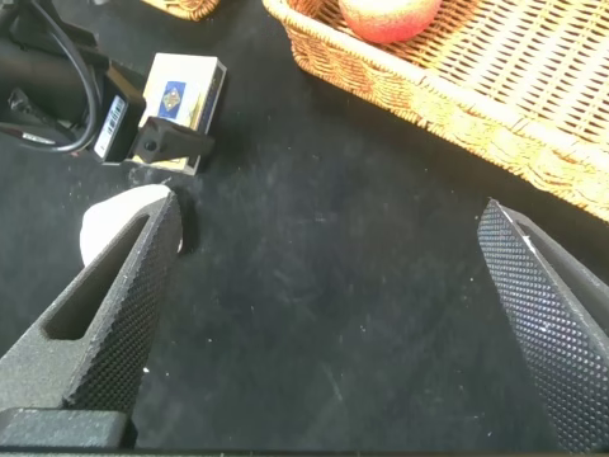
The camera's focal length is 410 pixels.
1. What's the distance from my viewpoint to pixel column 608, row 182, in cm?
20.8 centimetres
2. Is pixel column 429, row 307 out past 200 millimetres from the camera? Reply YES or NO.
YES
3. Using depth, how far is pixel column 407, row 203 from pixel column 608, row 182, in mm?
112 millimetres
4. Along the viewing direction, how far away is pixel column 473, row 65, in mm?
283 millimetres
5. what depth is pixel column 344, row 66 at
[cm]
28.2 centimetres
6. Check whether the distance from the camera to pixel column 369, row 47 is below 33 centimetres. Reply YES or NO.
YES
